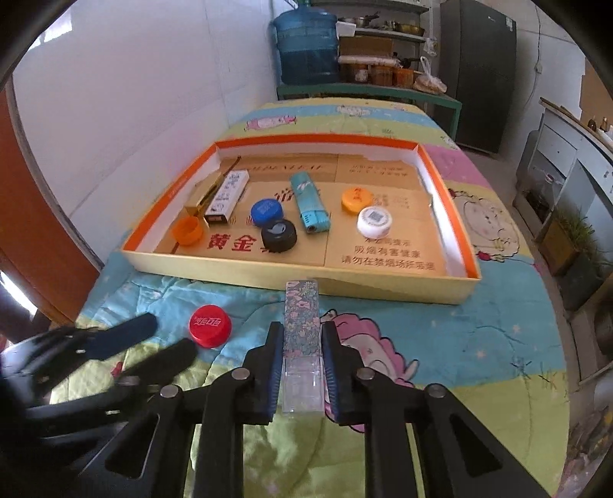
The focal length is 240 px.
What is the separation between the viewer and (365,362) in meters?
0.135

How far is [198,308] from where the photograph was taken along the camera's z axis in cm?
16.8

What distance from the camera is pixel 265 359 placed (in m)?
0.090

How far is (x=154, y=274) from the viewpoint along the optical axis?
0.641 feet

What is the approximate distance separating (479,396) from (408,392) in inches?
3.82

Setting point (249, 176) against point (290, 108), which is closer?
point (249, 176)

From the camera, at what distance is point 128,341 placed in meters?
0.116

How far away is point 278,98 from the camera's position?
2.704 ft

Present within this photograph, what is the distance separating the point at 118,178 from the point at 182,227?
0.144 metres

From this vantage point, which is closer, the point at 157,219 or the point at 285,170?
the point at 157,219

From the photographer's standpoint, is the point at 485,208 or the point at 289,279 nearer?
the point at 289,279

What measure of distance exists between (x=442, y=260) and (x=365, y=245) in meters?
0.070

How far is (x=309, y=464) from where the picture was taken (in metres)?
0.099

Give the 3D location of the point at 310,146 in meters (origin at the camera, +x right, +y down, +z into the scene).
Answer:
(0.009, -0.170, 0.297)

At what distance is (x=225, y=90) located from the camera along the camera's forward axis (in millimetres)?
433

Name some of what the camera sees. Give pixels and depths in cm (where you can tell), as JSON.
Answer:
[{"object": "gold box", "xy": [202, 198], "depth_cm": 23.0}, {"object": "tray", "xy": [387, 293], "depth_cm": 15.2}, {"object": "white box", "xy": [227, 196], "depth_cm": 23.3}, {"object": "red cap", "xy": [210, 326], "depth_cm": 14.9}, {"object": "clear oblong case", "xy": [302, 337]}, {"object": "teal lighter", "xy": [309, 207], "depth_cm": 20.8}]

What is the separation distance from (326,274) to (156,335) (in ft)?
0.461

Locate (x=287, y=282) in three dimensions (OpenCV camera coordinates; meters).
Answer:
(-0.010, 0.009, 0.149)
